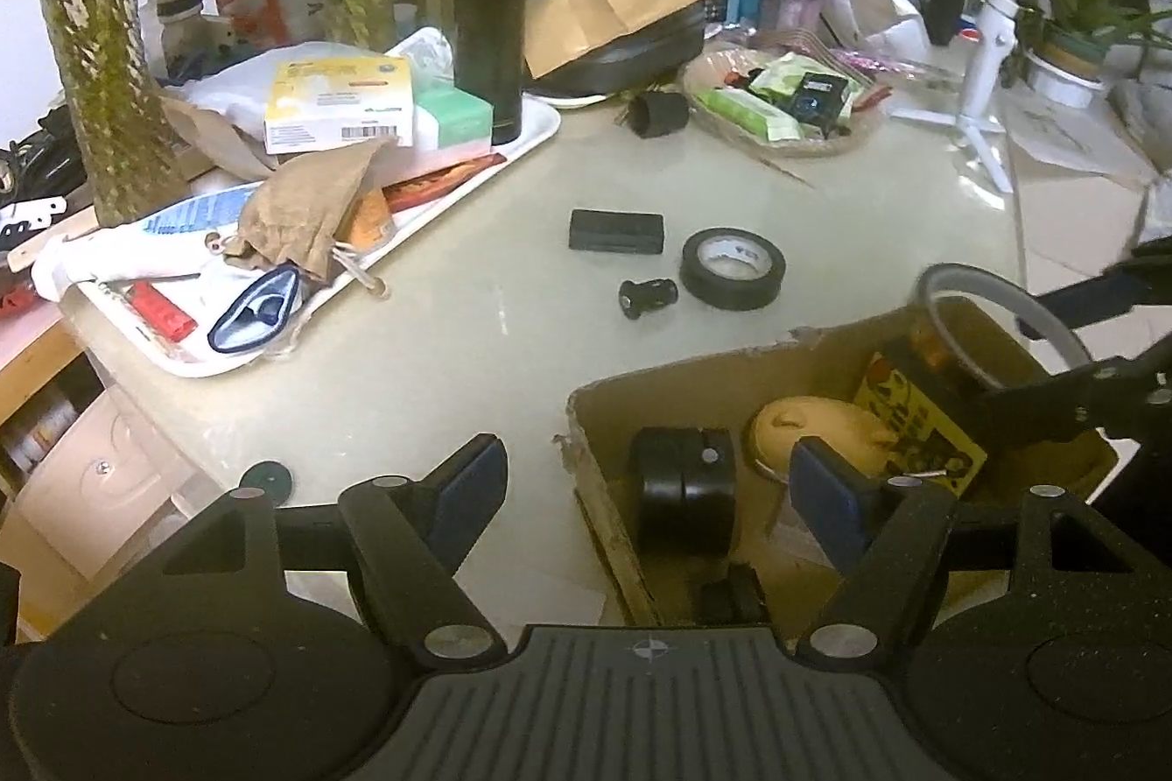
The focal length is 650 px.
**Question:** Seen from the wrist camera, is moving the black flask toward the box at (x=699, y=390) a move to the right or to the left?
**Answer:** Right

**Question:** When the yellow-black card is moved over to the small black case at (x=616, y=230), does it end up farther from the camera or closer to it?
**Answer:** Farther

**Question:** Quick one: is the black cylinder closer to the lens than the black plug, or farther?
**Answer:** Closer

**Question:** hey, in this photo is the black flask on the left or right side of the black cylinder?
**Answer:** Left

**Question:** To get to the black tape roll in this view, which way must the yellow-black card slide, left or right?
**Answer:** Left

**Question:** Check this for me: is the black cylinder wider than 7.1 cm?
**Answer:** No

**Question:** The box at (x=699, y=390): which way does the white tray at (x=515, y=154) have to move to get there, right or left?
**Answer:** Right

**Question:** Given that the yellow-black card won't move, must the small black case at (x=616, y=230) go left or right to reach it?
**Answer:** Right

